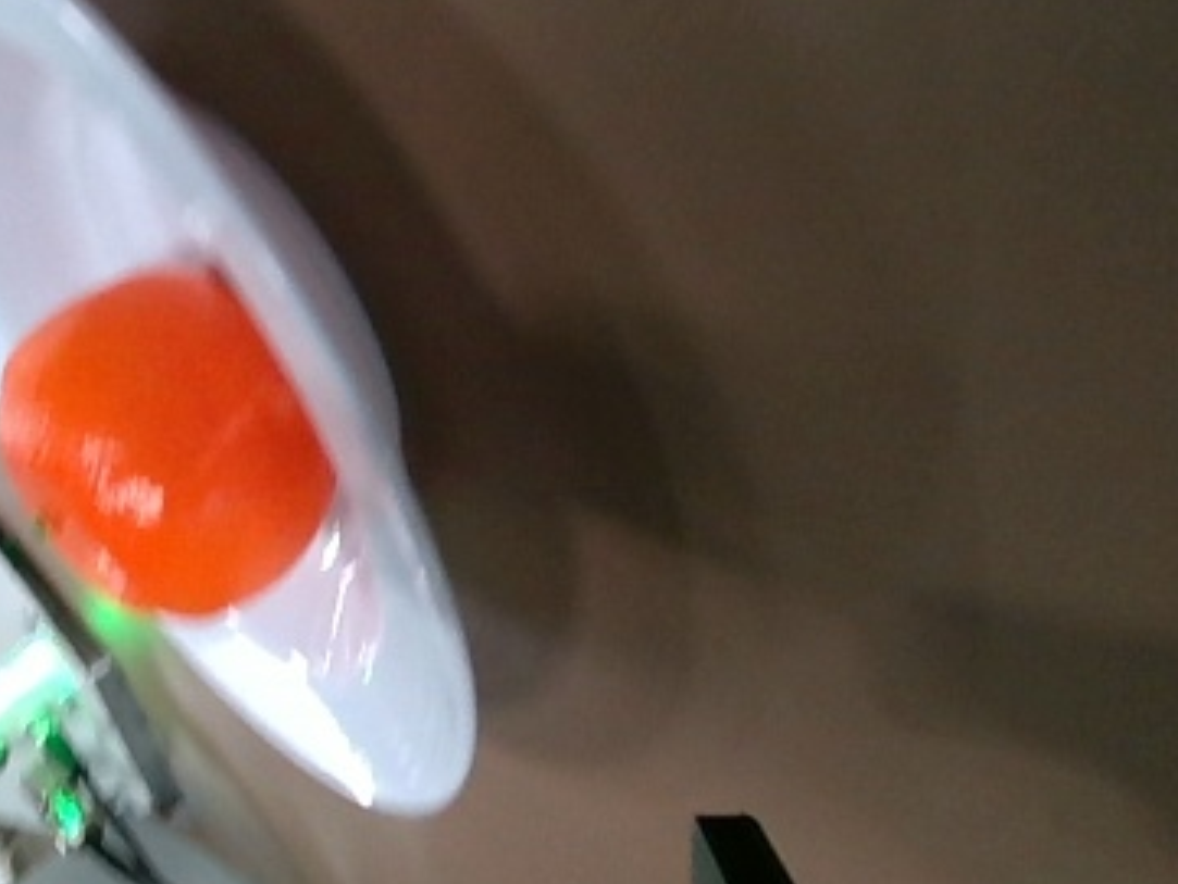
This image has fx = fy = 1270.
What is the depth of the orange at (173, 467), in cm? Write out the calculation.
Real size ≈ 7.0 cm
Opposite edges: (76, 306), (251, 596)
Size in pixels = √((251 − 76)² + (596 − 306)²) = 339 px
Depth = focal length × real size ÷ size in pixels = 1270 × 7.0 ÷ 339 = 26.2 cm
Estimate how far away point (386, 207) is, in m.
0.22
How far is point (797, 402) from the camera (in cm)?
16.3
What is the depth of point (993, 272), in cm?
13.0
